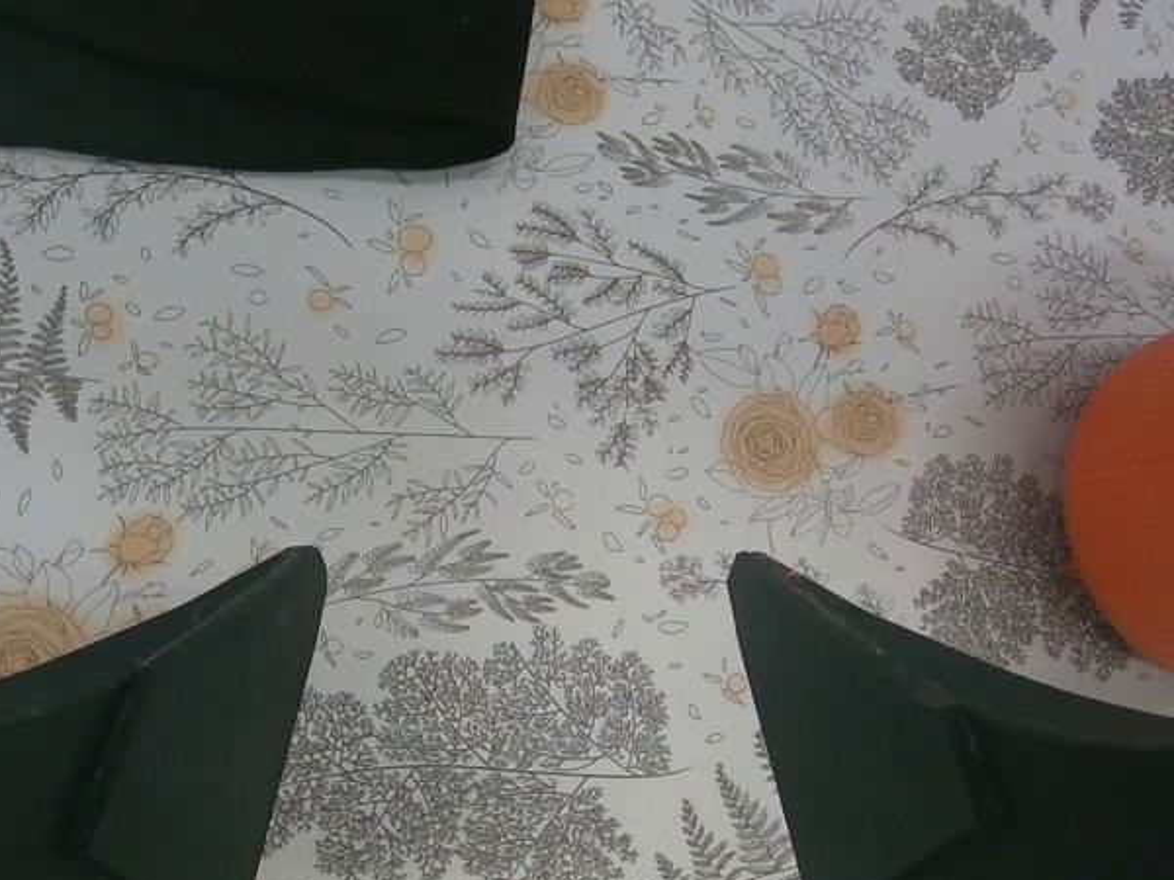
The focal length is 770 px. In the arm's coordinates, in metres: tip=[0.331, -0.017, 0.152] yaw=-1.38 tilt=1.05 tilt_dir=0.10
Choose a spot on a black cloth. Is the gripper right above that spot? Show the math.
Black cloth: at (284, 87)
Spot straight below the gripper: (477, 584)
Gap right in the picture ≈ -0.074 m
Gap up in the picture ≈ 0.176 m
Picture right, in the arm's axes = (cos(yaw), sin(yaw)) = (cos(-1.38), sin(-1.38)) = (0.190, -0.982)
Picture up, in the arm's axes = (-sin(yaw), cos(yaw)) = (0.982, 0.190)
Move = gap right × picture right + gap up × picture up = -0.074 × (0.190, -0.982) + 0.176 × (0.982, 0.190) = (0.159, 0.106) m
Goal = tip + move = (0.331, -0.017) + (0.159, 0.106) = (0.490, 0.089) m
Length of the move = √(0.159² + 0.106²) = 0.191 m
Lined up (within 0.02 m)? 0.191 ≥ 0.02, so no
